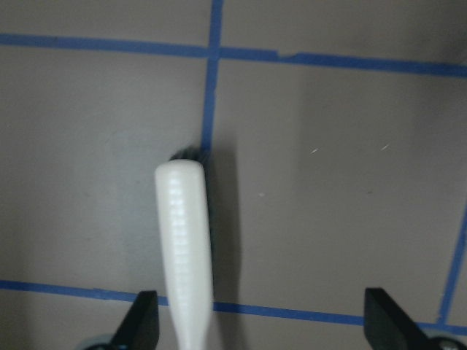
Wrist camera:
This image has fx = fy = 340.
Query: Along the line the hand is pointing, how far ahead of the fingertips does the white brush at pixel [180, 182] lie?
Result: 100 millimeters
Query: Q: in the tool frame, how should the end effector translate to align with the white brush?
Result: 54 millimeters left and 44 millimeters up
